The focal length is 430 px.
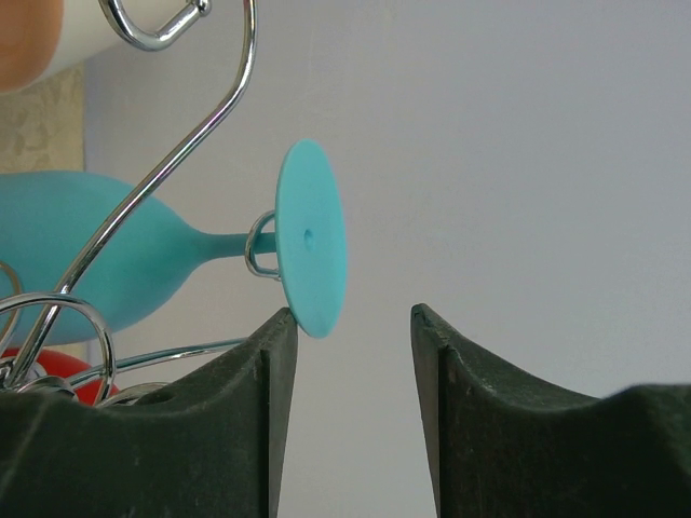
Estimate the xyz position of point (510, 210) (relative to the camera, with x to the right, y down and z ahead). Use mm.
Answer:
(140, -48, 376)

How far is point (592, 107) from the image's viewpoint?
1.126 feet

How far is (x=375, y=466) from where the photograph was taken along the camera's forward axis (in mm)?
470

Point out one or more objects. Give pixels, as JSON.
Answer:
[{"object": "teal wine glass", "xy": [119, 259]}]

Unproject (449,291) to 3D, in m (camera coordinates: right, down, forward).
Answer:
(0.093, 0.026, 0.405)

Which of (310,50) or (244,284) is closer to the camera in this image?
(310,50)

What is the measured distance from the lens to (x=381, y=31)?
37.0 centimetres

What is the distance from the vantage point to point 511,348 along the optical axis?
15.75 inches

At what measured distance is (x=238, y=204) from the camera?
444 mm

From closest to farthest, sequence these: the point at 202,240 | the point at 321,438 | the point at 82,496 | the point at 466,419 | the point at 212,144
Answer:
the point at 82,496 < the point at 466,419 < the point at 202,240 < the point at 212,144 < the point at 321,438

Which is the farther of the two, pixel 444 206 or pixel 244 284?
pixel 244 284

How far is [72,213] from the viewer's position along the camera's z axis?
178 millimetres

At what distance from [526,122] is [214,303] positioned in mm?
367

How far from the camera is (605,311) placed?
1.222 feet

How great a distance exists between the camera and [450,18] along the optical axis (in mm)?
354

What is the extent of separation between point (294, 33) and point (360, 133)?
0.110 metres

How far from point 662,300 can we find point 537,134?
0.178m

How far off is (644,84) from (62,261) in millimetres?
409
